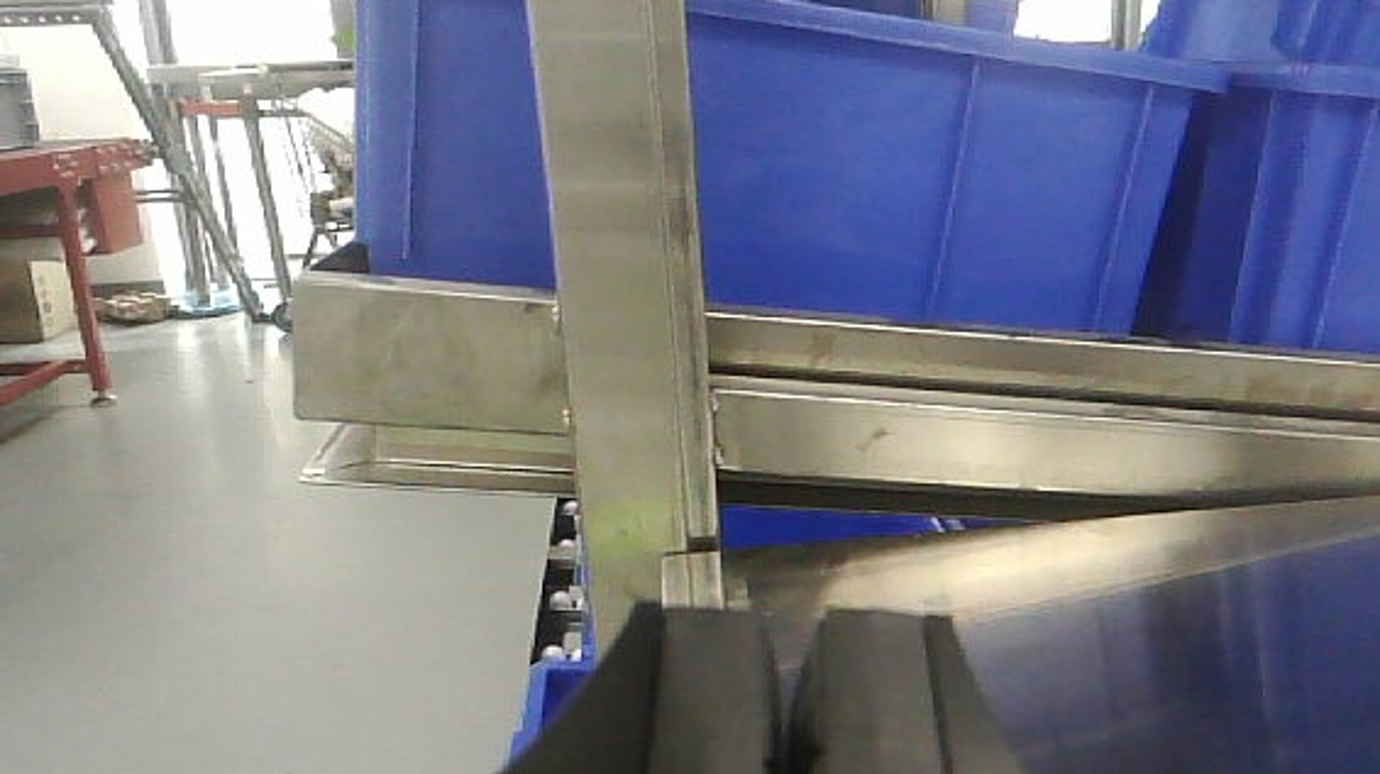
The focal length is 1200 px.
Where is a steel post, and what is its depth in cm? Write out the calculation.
Pixel: (624, 238)
Opposite edges: (558, 273), (699, 259)
Span in the image = sqrt((699 - 558)^2 + (273 - 259)^2) = 142 px
True span: about 5.7 cm
Distance from the camera = focal length * true span / span in the image = 1200 * 5.7 / 142 = 48.2 cm
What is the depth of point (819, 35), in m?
0.59
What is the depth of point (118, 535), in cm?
228.6
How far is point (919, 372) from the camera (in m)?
0.56
